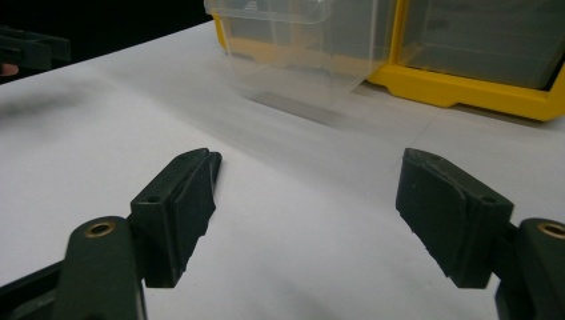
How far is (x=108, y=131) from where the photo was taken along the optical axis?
27.7 centimetres

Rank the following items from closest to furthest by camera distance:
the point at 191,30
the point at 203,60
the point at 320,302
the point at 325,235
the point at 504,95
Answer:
the point at 320,302 → the point at 325,235 → the point at 504,95 → the point at 203,60 → the point at 191,30

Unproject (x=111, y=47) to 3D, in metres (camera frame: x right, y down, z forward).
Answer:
(-0.337, -0.222, 0.568)

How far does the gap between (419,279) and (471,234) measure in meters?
0.082

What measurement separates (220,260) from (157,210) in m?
0.100

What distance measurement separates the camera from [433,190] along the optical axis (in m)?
0.084

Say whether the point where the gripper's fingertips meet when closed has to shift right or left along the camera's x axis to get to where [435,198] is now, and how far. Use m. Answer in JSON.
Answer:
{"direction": "right", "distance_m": 0.035}

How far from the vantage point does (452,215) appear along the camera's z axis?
0.251 ft

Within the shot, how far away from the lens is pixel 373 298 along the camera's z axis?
0.441 feet

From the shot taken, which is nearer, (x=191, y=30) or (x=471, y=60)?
(x=471, y=60)

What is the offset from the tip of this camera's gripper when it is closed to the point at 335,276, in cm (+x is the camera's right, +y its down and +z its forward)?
(1.8, 5.2, 3.2)

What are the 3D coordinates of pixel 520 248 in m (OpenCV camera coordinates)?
(0.053, 0.020, 0.063)

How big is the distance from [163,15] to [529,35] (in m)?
0.635

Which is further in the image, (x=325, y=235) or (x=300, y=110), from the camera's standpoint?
(x=300, y=110)

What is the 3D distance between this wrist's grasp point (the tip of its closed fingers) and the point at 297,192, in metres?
0.081

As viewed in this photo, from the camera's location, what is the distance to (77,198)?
0.672ft

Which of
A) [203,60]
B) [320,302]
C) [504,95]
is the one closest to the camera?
[320,302]

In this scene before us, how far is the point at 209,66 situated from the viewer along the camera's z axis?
396 millimetres

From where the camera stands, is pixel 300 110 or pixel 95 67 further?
pixel 95 67

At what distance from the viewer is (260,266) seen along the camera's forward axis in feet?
0.501

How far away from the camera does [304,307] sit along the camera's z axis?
0.134 meters

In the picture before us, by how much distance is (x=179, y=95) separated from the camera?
32.8cm

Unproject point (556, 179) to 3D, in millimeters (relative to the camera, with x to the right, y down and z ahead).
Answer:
(173, 12, 182)

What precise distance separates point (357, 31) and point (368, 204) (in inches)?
5.11

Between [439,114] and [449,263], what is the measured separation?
20.7 cm

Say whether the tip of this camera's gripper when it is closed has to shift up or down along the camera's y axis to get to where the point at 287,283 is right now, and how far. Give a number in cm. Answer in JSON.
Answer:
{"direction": "down", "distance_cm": 5.5}
